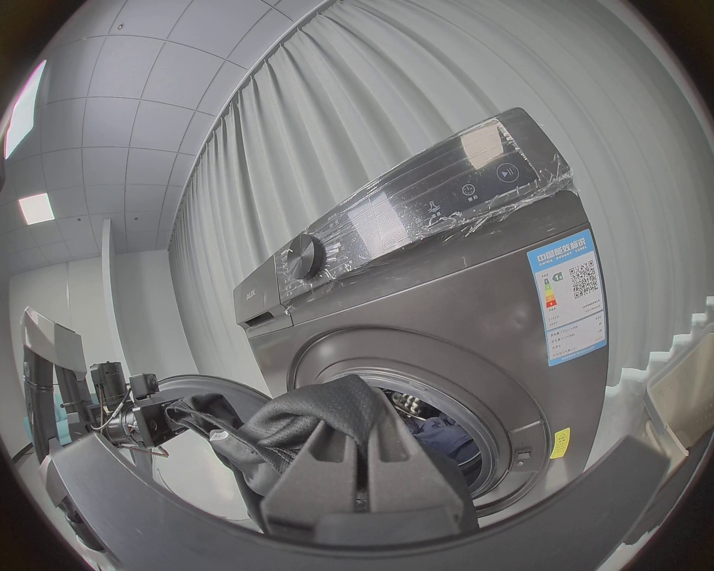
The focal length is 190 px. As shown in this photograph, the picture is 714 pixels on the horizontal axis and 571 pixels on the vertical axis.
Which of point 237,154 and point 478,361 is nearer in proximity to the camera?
point 478,361

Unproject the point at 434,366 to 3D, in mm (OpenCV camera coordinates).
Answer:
(86, 92, 199)

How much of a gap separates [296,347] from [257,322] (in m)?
0.123

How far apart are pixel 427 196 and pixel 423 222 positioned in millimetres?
25

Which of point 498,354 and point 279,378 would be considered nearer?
point 498,354

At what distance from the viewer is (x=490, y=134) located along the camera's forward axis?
0.411ft

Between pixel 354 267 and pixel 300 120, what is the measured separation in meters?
1.204

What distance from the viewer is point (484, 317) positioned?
0.157 meters

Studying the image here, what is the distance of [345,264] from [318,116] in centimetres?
104.7

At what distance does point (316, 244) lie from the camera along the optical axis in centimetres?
23.3

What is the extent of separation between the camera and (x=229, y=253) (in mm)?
1341

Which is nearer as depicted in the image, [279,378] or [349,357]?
[349,357]

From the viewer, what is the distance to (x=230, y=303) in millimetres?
1459

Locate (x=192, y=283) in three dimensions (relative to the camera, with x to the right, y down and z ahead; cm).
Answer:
(-221.5, -1.5, 210.3)

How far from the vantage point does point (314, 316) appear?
0.872ft

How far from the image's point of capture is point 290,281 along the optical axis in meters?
0.275

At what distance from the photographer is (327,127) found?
0.798 m

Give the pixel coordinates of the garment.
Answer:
(321, 416)
